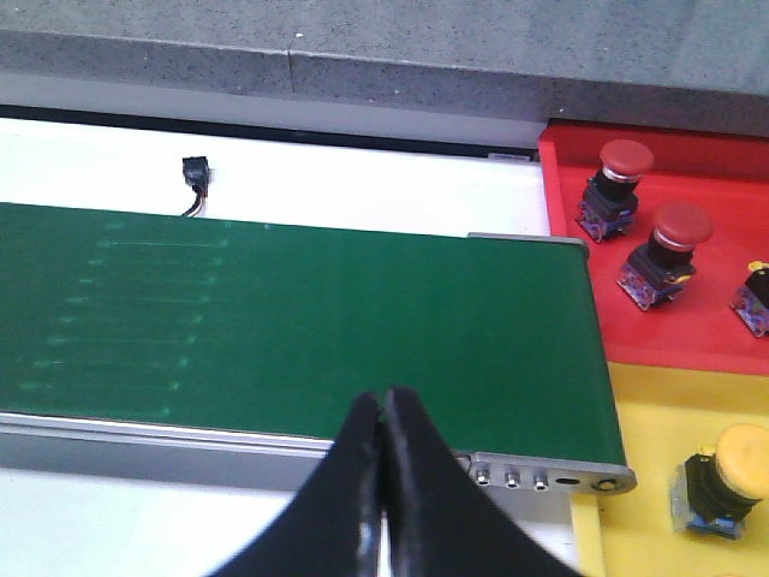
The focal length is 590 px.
<question>If you compare how far the red button cap at [626, 156] and the yellow tray at [674, 409] are from the gripper's fingertips, which one is closer?</question>
<answer>the yellow tray</answer>
<question>which way sideways does the dark red mushroom-head push button at [609, 203] need to go in the picture to line up with the gripper?</question>
<answer>left</answer>
<question>For reaching the yellow tray at [674, 409], does the dark red mushroom-head push button at [609, 203] go up or down in the picture?</question>
<answer>down</answer>
<question>Moving 9 in along the pointing direction, do the gripper's fingertips undershoot the dark red mushroom-head push button at [609, 203]?</question>
<answer>yep</answer>
